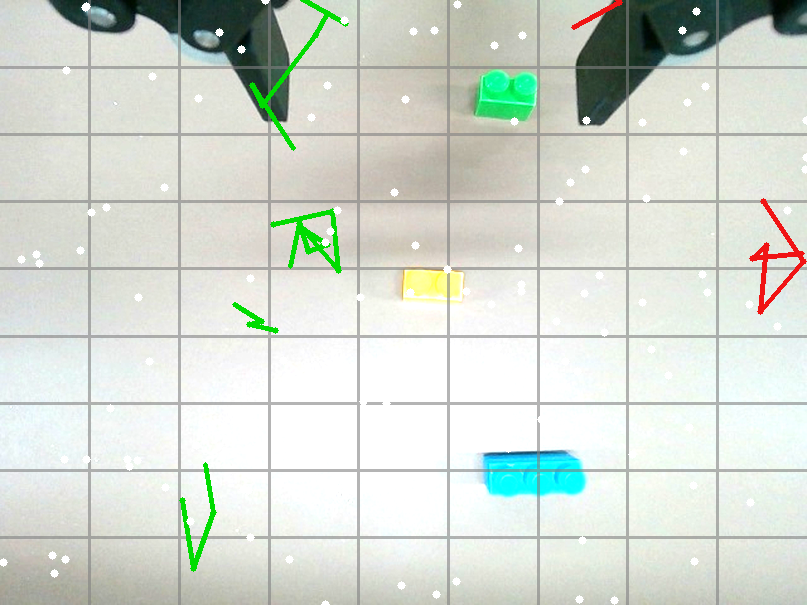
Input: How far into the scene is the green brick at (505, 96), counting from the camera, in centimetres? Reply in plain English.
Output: Judging by eye, the green brick at (505, 96) is 54.8 centimetres from the camera.
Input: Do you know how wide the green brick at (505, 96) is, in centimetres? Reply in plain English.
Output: In reality, the green brick at (505, 96) is 6.9 centimetres wide.
